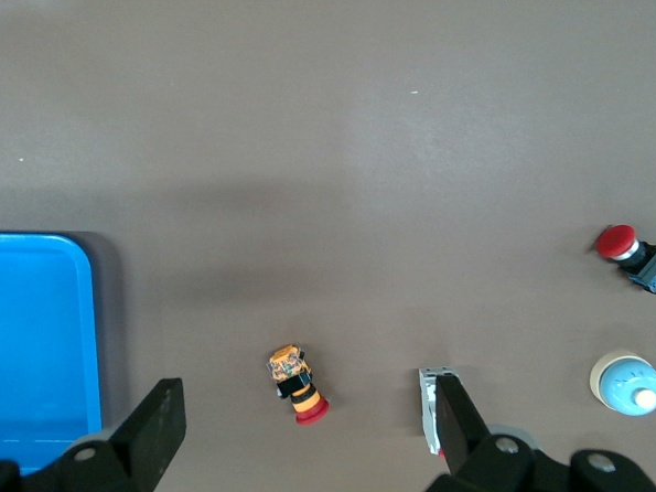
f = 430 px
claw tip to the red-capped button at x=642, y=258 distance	16.0 inches
